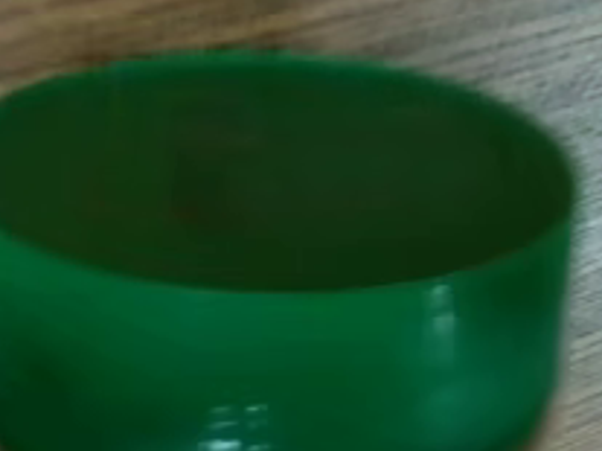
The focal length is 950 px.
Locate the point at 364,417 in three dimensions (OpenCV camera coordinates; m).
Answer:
(0.006, 0.017, 0.087)

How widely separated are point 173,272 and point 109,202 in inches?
0.53

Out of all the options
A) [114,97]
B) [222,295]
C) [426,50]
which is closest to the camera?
[222,295]

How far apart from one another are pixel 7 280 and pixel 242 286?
23mm

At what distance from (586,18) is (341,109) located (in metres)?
0.055

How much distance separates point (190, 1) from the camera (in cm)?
12.7

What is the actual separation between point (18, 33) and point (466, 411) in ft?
0.243

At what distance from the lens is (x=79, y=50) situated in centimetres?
12.6

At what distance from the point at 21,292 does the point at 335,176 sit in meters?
0.034

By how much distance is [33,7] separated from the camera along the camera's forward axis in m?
0.122

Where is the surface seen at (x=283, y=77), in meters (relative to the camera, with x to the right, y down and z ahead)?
(-0.002, -0.019, 0.120)

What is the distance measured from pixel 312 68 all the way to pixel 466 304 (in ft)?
0.151

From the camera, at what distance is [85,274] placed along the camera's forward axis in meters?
0.087

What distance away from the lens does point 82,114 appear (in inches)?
4.34

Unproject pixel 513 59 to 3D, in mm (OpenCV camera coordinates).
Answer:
(34, -26, 146)

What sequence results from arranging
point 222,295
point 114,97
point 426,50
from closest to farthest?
point 222,295
point 114,97
point 426,50

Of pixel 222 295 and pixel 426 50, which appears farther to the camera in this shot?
pixel 426 50

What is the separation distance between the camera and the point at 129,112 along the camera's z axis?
0.111 m

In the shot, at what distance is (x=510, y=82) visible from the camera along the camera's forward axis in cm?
14.7

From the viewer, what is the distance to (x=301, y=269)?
0.088m

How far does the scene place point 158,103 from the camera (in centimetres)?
11.4
